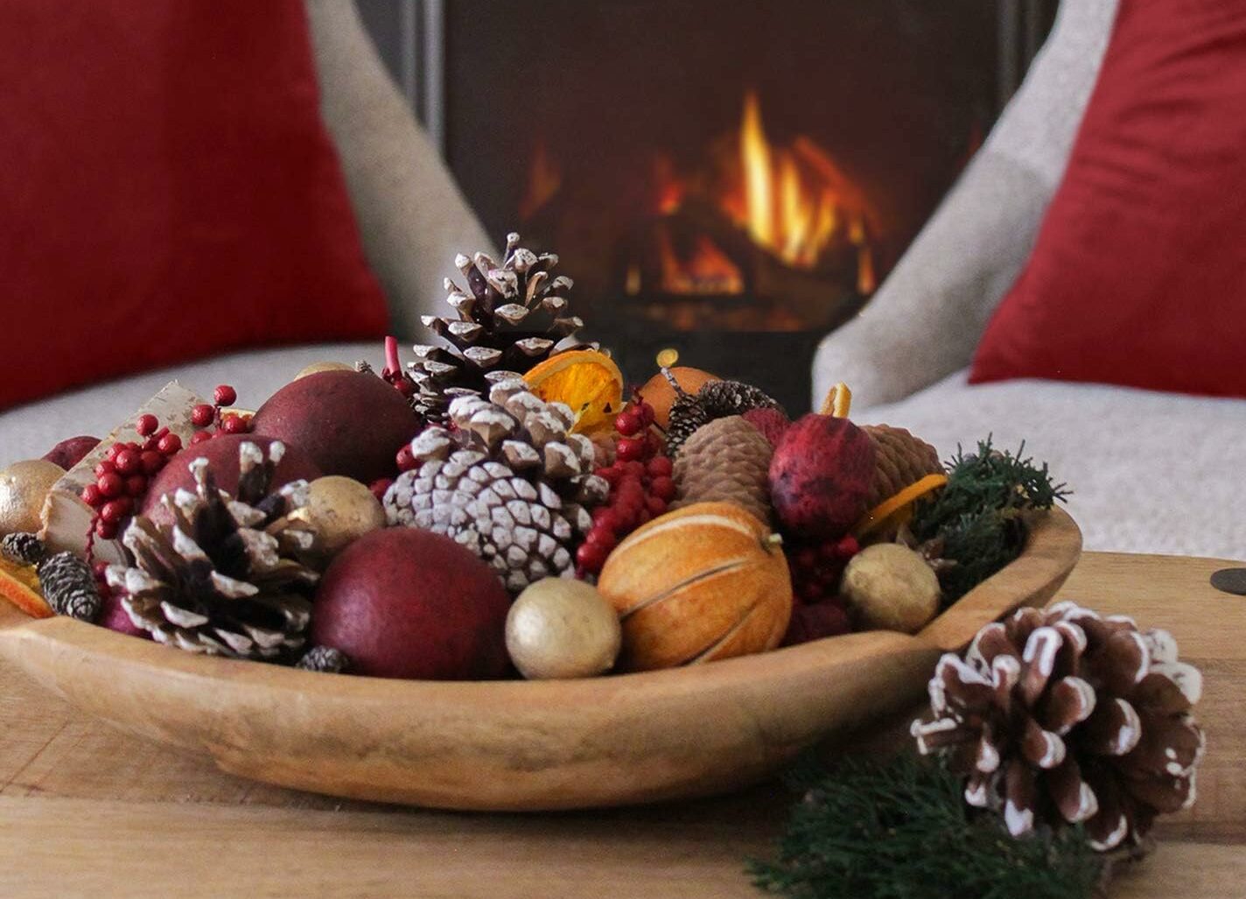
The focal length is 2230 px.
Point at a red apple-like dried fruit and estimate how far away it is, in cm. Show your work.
Location: (414, 607)
Edge pixels: (319, 587), (504, 630)
Span in the image = sqrt((504 - 319)**2 + (630 - 587)**2) = 190 px
Physical span ~ 5.8 cm
Distance = focal length * physical span / span in the image = 2230 * 5.8 / 190 = 68.1 cm
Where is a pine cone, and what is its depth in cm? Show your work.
Location: (1069, 722)
Edge pixels: (930, 692), (1201, 752)
Span in the image = sqrt((1201 - 930)**2 + (752 - 692)**2) = 278 px
Physical span ~ 8.2 cm
Distance = focal length * physical span / span in the image = 2230 * 8.2 / 278 = 65.8 cm
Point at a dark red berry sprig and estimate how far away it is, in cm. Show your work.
Location: (628, 488)
Edge pixels: (596, 573), (652, 407)
Span in the image = sqrt((652 - 596)**2 + (573 - 407)**2) = 175 px
Physical span ~ 6.2 cm
Distance = focal length * physical span / span in the image = 2230 * 6.2 / 175 = 79.0 cm
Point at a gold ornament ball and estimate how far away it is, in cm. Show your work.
Location: (562, 631)
Edge pixels: (506, 628), (622, 635)
Span in the image = sqrt((622 - 506)**2 + (635 - 628)**2) = 116 px
Physical span ~ 3.5 cm
Distance = focal length * physical span / span in the image = 2230 * 3.5 / 116 = 67.3 cm
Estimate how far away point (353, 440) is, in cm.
79.5
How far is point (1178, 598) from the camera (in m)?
0.938
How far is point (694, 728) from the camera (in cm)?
63.8
